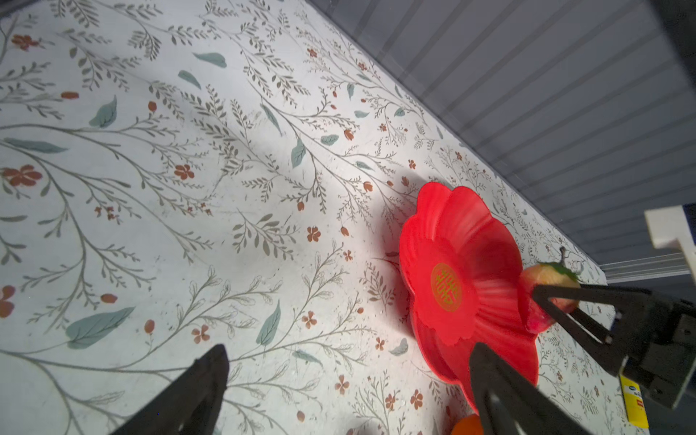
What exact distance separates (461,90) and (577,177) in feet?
1.081

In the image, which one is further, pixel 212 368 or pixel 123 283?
pixel 123 283

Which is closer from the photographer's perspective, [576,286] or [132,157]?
[132,157]

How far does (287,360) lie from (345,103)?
12.16 inches

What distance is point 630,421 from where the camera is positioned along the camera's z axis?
473mm

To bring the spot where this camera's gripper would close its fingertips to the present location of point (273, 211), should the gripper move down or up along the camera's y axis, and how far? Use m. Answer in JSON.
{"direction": "up", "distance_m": 0.056}

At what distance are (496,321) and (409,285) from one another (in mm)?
196

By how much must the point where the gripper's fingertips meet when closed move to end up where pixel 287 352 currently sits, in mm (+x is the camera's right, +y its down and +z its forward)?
(-52, 57, 116)

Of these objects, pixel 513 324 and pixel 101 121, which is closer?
pixel 101 121

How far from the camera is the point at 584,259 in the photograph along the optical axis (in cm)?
64.1

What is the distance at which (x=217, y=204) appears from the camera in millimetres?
220

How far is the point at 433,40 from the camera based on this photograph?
421 mm

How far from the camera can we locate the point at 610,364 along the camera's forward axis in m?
0.201

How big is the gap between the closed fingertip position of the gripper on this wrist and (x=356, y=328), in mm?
165

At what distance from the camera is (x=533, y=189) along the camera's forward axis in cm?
59.7

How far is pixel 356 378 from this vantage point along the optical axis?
23.3 centimetres

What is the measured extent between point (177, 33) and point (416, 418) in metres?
0.447

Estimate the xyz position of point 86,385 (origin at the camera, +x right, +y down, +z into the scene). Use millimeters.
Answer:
(-159, 95, 148)

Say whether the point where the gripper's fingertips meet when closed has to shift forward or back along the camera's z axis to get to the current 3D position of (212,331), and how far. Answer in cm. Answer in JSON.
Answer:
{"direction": "forward", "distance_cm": 9.4}

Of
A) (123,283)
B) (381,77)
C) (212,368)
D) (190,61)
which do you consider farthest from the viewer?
(381,77)

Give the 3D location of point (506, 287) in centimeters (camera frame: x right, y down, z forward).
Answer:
(23.3, 9.6, 35.9)

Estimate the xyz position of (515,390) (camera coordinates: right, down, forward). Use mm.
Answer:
(48, 47, 70)

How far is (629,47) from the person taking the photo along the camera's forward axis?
0.358 metres

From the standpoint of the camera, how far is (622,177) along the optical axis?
1.672ft

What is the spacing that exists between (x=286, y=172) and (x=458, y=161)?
347mm

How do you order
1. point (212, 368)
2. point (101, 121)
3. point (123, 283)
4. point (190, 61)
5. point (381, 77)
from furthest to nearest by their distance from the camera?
1. point (381, 77)
2. point (190, 61)
3. point (101, 121)
4. point (123, 283)
5. point (212, 368)

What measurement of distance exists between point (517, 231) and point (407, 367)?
388 millimetres
